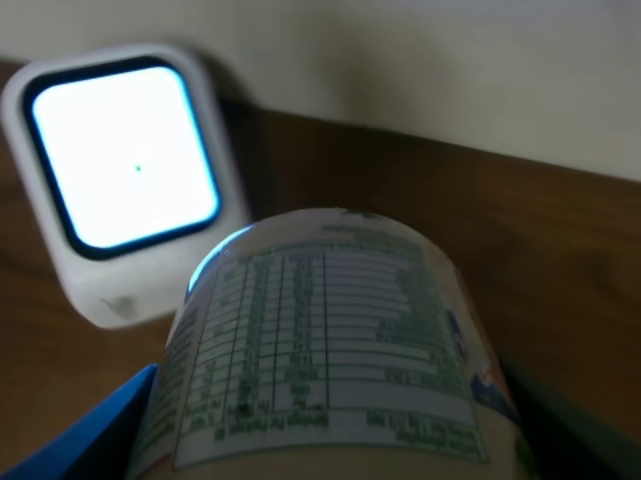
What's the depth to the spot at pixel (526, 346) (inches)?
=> about 11.5 in
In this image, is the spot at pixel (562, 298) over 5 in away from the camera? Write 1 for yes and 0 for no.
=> 1
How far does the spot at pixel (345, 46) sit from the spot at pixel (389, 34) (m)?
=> about 0.027 m
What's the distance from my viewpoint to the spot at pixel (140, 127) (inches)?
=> about 7.2 in
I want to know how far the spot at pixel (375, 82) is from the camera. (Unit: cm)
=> about 28.2 cm
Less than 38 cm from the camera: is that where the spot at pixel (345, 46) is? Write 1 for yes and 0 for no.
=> 1
